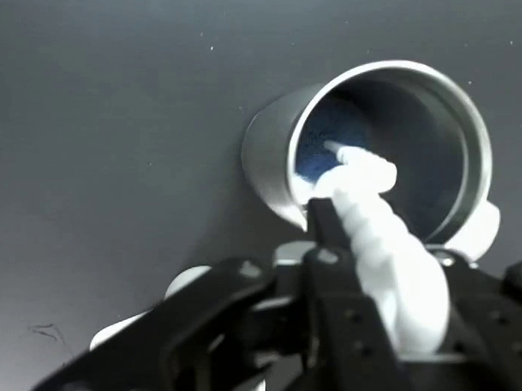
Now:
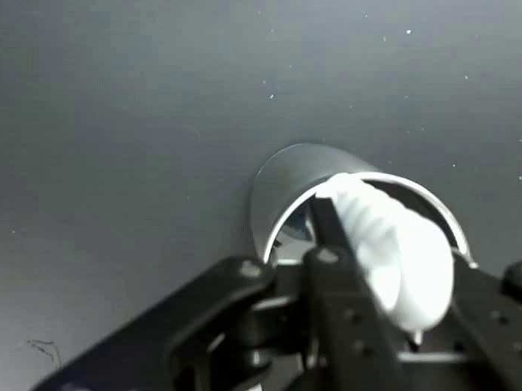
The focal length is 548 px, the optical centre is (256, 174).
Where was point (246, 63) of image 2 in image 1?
[179, 18]
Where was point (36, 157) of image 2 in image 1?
out of view
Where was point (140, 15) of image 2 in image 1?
out of view
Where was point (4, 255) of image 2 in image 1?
out of view
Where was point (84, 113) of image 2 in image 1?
[26, 101]
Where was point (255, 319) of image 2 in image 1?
on the gripper
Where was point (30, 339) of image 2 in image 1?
[30, 325]
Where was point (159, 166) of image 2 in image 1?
[115, 140]
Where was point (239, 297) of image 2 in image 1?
on the gripper
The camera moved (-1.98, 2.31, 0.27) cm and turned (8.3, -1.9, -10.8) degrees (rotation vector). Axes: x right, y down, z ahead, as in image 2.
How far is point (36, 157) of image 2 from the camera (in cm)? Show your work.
Match in image 1: out of view, so can't triangulate
Depth ≈ 44.9 cm
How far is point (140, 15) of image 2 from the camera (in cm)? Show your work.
Match in image 1: out of view, so can't triangulate
Depth ≈ 44.0 cm
